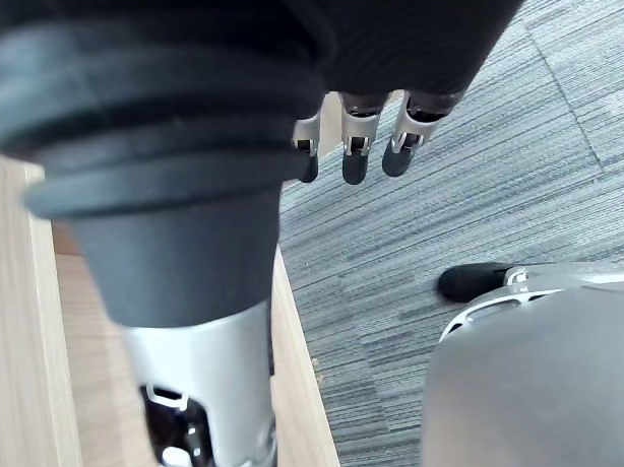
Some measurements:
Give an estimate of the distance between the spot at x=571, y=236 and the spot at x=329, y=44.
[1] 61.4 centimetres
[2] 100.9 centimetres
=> 1
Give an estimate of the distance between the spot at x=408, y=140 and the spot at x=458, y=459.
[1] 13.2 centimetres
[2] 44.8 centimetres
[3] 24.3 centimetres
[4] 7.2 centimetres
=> 1
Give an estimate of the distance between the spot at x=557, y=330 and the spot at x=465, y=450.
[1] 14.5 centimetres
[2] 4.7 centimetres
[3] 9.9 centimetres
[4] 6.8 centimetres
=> 4
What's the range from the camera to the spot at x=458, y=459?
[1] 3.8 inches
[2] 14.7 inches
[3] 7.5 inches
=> 1
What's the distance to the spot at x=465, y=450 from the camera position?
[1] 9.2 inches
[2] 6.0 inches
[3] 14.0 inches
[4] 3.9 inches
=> 4
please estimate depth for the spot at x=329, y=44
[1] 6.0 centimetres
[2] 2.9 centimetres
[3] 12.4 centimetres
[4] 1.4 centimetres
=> 1
